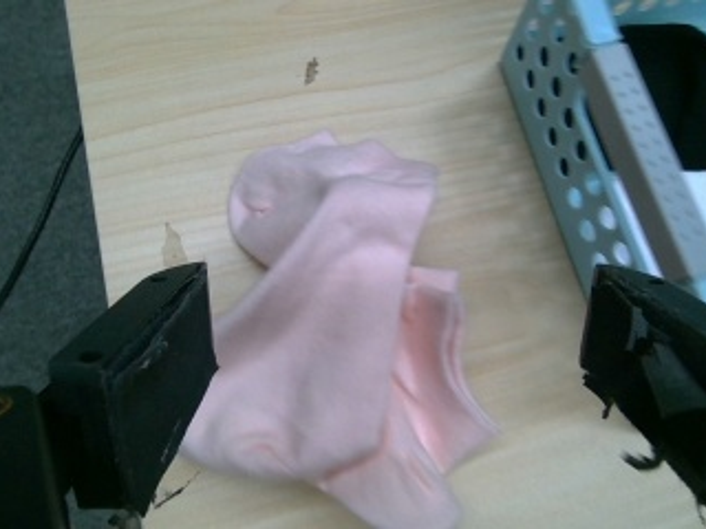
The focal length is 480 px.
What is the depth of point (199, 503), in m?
0.187
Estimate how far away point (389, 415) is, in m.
0.196
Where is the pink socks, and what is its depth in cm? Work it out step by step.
Position in the image: (349, 331)
Edges: (329, 494), (391, 153)
Size in the image = sqrt((391 - 329)**2 + (494 - 153)**2) = 347 px
True size ~ 15.0 cm
Distance = focal length * true size / size in the image = 480 * 15.0 / 347 = 20.7 cm
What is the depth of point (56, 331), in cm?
79.9
